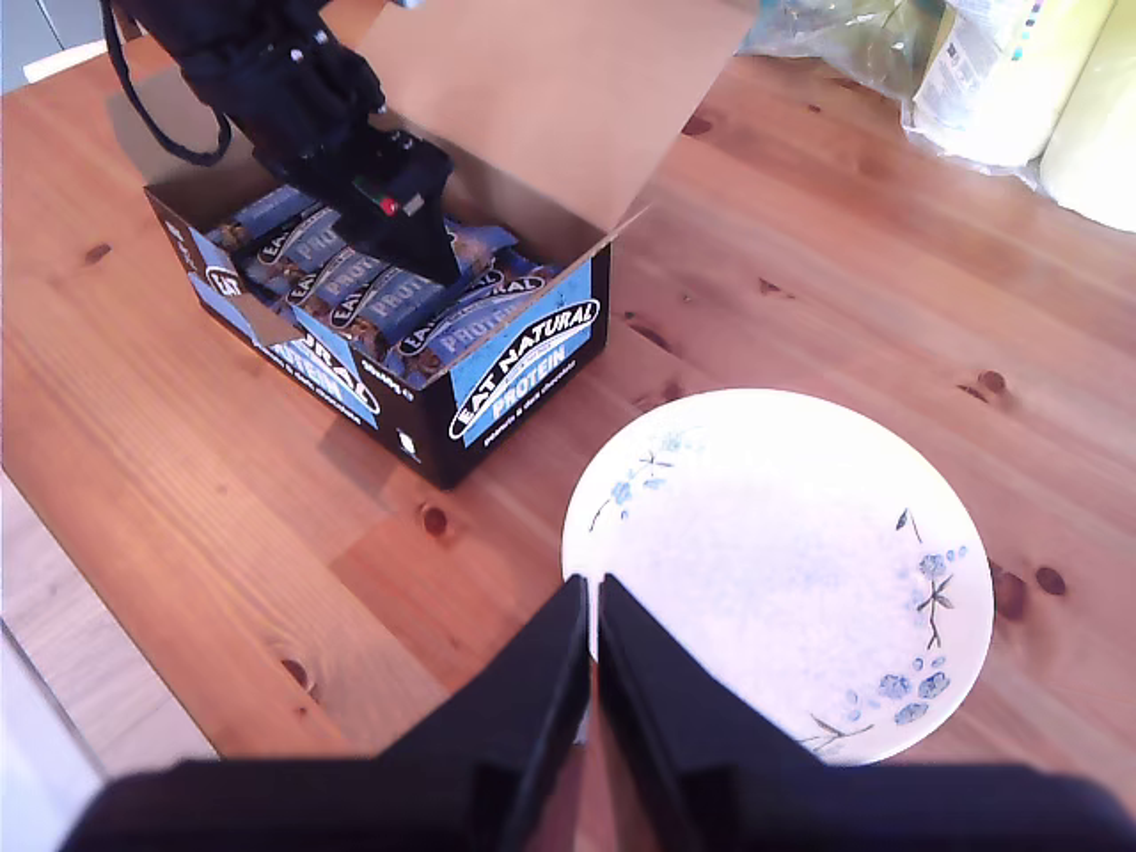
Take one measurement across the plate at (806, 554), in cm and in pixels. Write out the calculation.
True size ≈ 19.2 cm
Opposite edges: (586, 470), (985, 652)
Size in pixels = sqrt((985 - 586)^2 + (652 - 470)^2) = 439 px
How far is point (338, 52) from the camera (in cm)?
35.2
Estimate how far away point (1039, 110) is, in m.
0.558
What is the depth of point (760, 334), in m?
0.506
